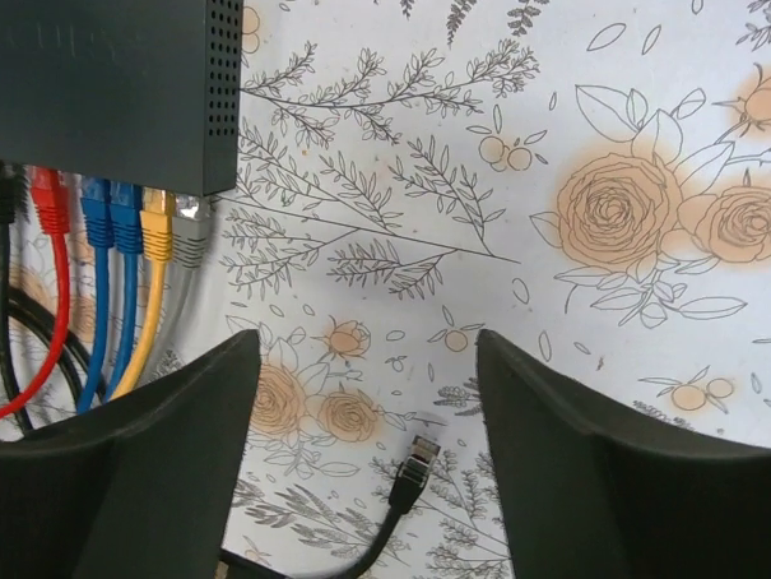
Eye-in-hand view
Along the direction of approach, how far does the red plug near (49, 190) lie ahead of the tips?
The red plug near (49, 190): 3.5 inches.
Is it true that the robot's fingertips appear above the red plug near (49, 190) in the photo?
No.
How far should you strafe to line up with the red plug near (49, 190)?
It comes to 5.6 inches left.
